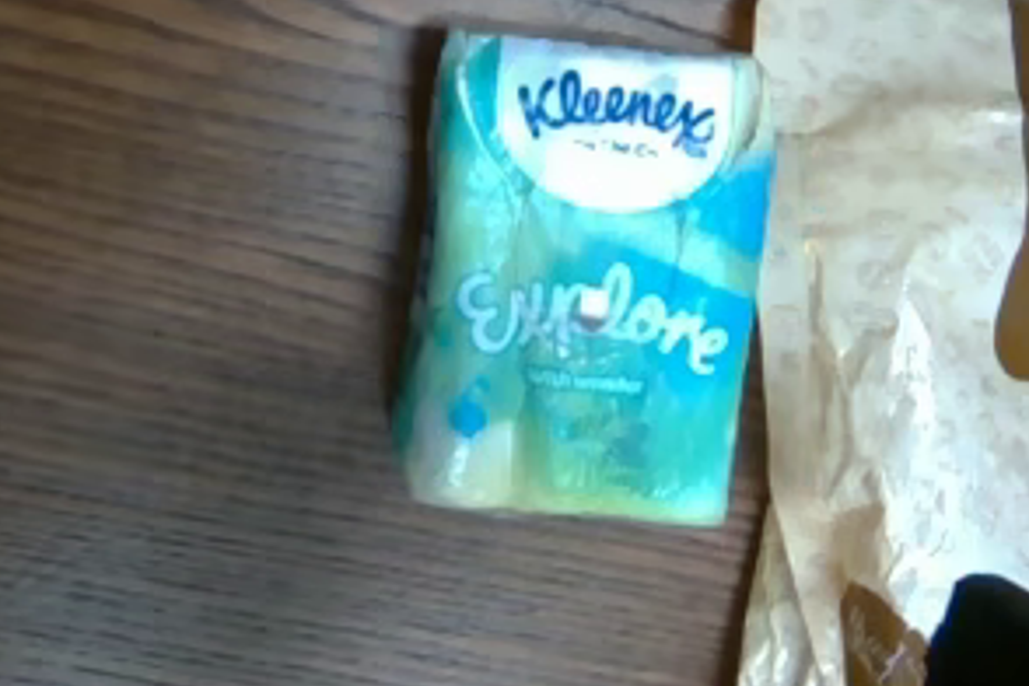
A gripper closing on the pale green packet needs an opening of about 5.1 centimetres.
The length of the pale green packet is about 7.2 centimetres.
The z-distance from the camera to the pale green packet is 17.0 centimetres.
